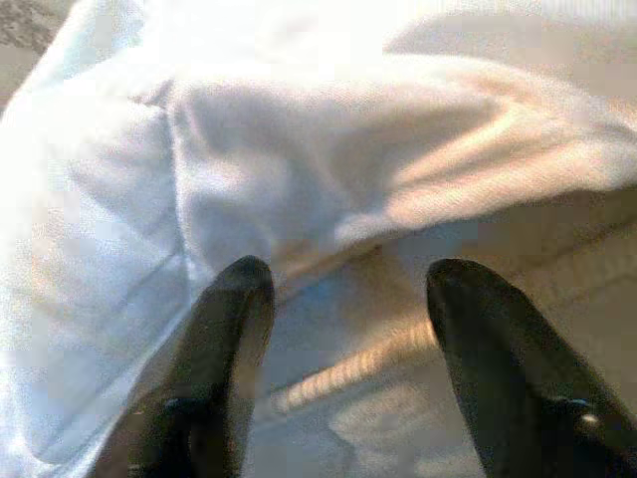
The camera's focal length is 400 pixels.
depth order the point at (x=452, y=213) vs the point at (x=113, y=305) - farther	The point at (x=113, y=305)
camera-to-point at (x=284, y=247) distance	0.102m
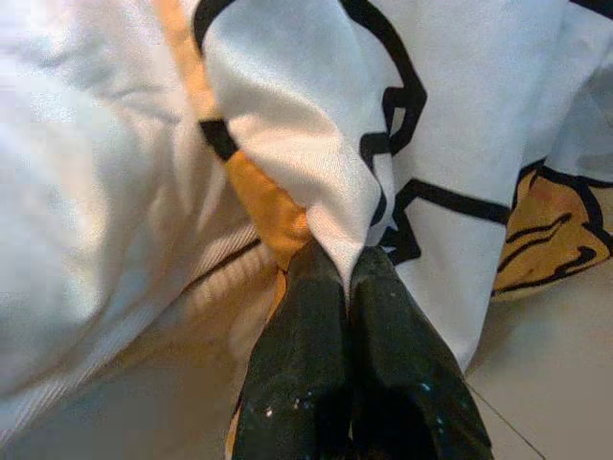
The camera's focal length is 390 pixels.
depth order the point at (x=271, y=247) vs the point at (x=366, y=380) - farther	The point at (x=271, y=247)
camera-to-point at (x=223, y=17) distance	0.078m
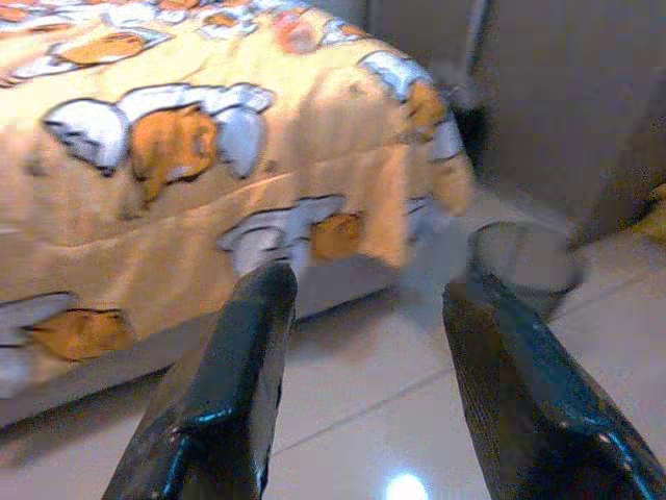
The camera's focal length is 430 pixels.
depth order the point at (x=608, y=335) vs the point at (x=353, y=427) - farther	The point at (x=608, y=335)
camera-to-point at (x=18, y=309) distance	0.525m
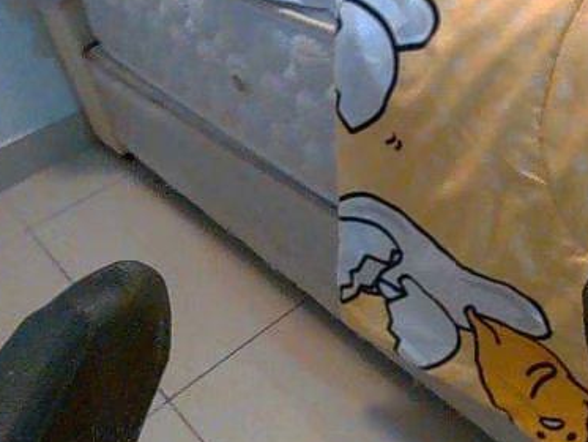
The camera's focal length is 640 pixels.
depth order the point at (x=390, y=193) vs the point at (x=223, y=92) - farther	The point at (x=223, y=92)
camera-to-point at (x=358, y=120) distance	0.563m
